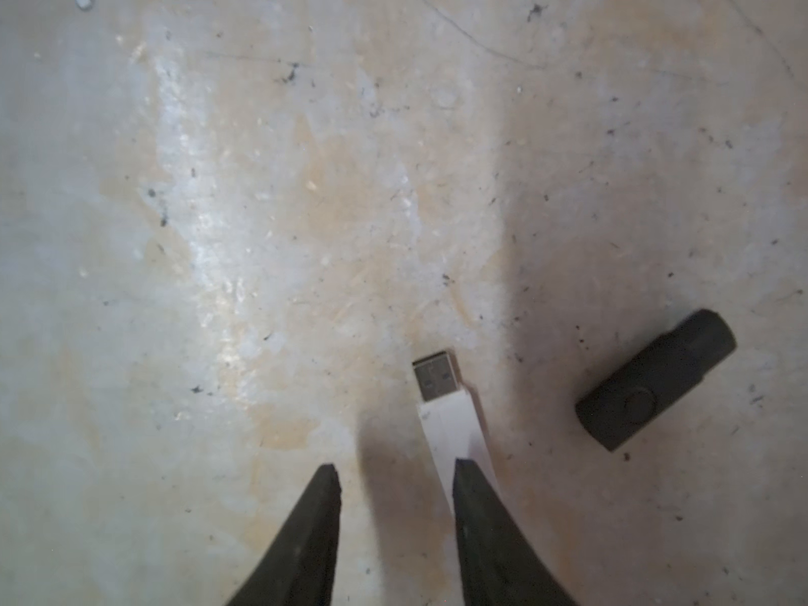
fingertips to the black drive at 655,377 under 0.2 meters? Answer yes or no.

yes

fingertips to the white usb drive at 450,425 under 0.01 meters? Answer yes or no.

no

